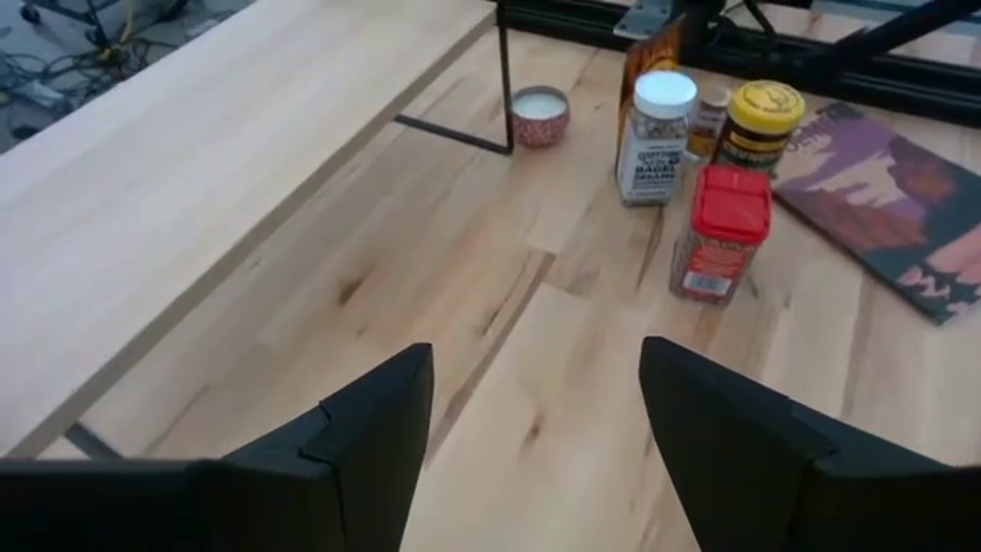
**After a horizontal flip of this photo, the yellow-topped jar at 764,117 would be on which side of the gripper: left or right? Format: JSON**
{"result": "left"}

**To back off from the white-lidded jar at 666,91, should the gripper head right or left in the camera's view? Format: JSON**
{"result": "left"}

